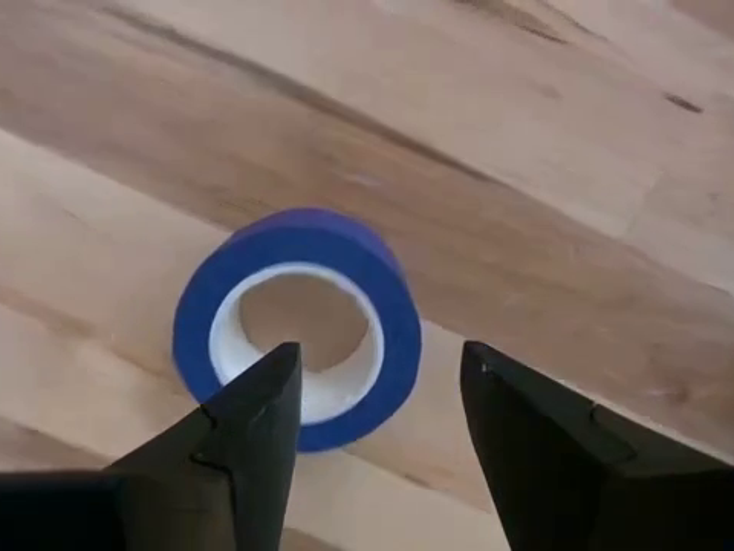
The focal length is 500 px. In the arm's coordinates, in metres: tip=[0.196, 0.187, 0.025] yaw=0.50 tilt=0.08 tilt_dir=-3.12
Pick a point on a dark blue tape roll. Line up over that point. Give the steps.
Dark blue tape roll: at (298, 328)
Going straight down, the gripper lands at: (385, 334)
Gap right in the picture ≈ -0.025 m
Gap up in the picture ≈ -0.010 m
Picture right, in the arm's axes = (cos(yaw), sin(yaw)) = (cos(0.50), sin(0.50)) = (0.878, 0.479)
Picture up, in the arm's axes = (-sin(yaw), cos(yaw)) = (-0.479, 0.878)
Move = gap right × picture right + gap up × picture up = -0.025 × (0.878, 0.479) + (-0.010) × (-0.479, 0.878) = (-0.017, -0.021) m
New position = tip + move = (0.196, 0.187) + (-0.017, -0.021) = (0.179, 0.166) m
Distance to move = √((-0.017)² + (-0.021)²) = 0.027 m
Lined up before the move (within 0.02 m)? 0.027 ≥ 0.02, so no
